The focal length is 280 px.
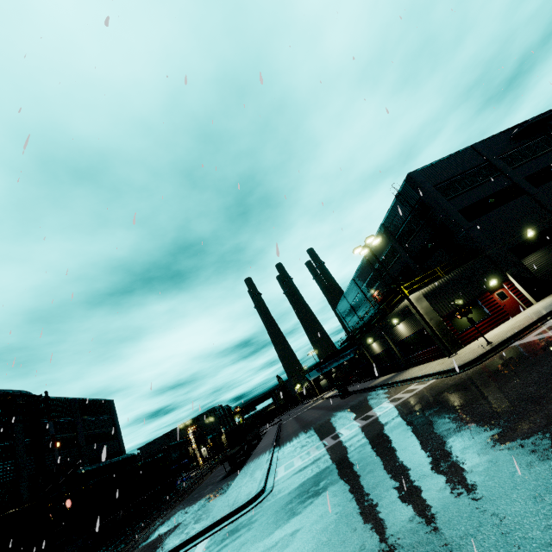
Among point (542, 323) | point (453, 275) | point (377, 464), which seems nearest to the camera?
point (377, 464)

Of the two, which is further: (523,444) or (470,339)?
(470,339)

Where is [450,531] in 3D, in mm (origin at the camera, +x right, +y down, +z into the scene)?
(2766, 4050, 4371)

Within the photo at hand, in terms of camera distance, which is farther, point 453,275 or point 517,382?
point 453,275

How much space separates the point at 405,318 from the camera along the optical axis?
76.7 ft

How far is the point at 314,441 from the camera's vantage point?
18.7m

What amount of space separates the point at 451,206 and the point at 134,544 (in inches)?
1376

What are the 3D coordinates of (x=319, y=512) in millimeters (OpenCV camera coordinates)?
(1207, 6561, 7648)

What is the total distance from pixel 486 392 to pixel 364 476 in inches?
200

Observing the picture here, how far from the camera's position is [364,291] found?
46781 millimetres

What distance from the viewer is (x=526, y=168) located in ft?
87.7

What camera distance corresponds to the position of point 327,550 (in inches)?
225

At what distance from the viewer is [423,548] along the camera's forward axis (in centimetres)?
435

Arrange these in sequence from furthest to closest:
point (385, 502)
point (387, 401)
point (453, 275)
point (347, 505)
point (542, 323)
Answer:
point (453, 275)
point (387, 401)
point (542, 323)
point (347, 505)
point (385, 502)

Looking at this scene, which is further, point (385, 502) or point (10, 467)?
point (10, 467)

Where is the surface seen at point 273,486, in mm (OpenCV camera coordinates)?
(-103, 9993, 13133)

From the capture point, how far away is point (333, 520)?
680 centimetres

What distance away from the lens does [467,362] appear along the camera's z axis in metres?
14.2

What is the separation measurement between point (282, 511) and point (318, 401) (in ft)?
203

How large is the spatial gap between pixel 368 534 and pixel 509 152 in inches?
1402

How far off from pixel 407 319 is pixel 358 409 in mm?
8335

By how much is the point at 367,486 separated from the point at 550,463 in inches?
177

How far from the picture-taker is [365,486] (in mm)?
7668
